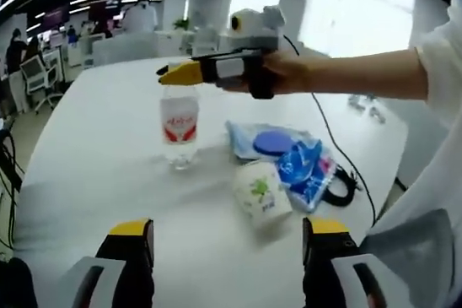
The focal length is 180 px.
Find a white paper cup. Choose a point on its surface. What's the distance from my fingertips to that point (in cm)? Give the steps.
Where the fingertips would meet: pixel (217, 214), depth ≈ 12.4 cm
White paper cup: pixel (262, 191), depth ≈ 21.6 cm
Forward = object depth - fingertip depth = 21.6 - 12.4 = 9.2 cm
Right of the fingertips ≈ 5.4 cm
Down from the fingertips ≈ 0.8 cm
Distance = √(forward² + right² + down²) = √(9.2² + 5.4² + 0.8²) = 10.7 cm
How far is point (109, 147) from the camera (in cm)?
31.3
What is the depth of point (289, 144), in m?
0.38
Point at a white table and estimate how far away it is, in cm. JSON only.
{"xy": [104, 182], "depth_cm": 25.0}
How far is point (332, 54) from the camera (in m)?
2.01
